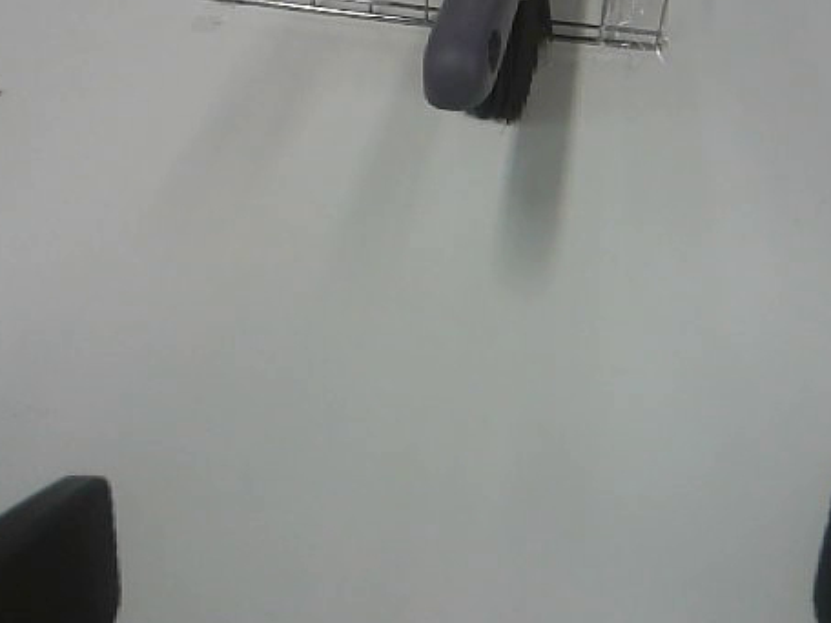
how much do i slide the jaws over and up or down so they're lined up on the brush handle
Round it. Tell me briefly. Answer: Move the gripper 1 centimeter right and 4 centimeters up.
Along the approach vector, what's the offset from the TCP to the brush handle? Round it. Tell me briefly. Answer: 26 centimeters more.
